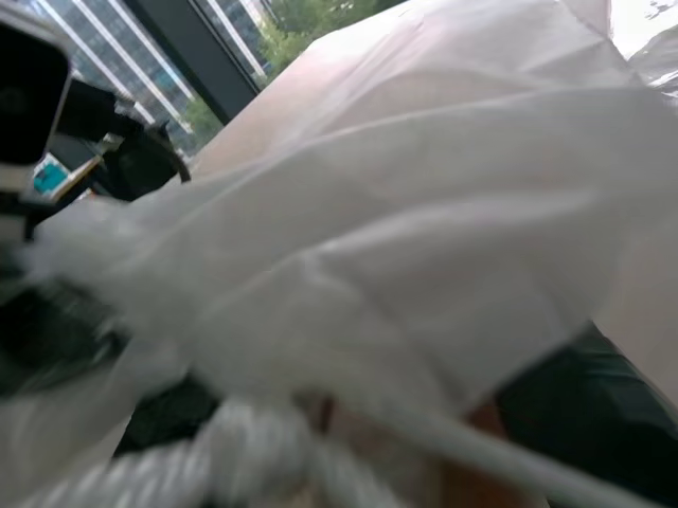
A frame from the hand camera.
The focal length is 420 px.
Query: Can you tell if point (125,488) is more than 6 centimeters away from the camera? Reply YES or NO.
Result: YES.
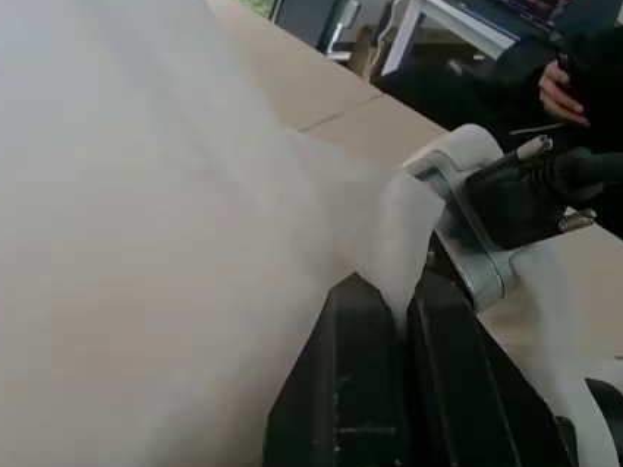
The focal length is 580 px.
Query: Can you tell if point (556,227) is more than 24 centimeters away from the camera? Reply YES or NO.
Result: NO.
